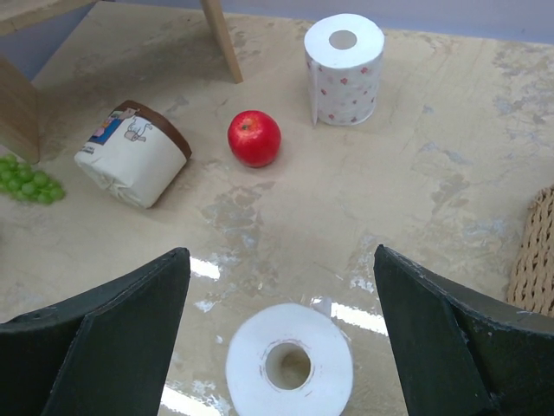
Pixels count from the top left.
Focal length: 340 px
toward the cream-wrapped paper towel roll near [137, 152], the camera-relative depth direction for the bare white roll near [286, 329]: farther
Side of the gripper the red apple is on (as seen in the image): left
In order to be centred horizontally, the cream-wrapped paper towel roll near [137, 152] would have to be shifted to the right.
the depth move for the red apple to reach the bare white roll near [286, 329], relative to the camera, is closer
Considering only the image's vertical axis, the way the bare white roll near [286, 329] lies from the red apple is down.
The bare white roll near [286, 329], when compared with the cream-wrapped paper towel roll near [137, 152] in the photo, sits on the right.
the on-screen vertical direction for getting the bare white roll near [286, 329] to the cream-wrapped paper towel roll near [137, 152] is up
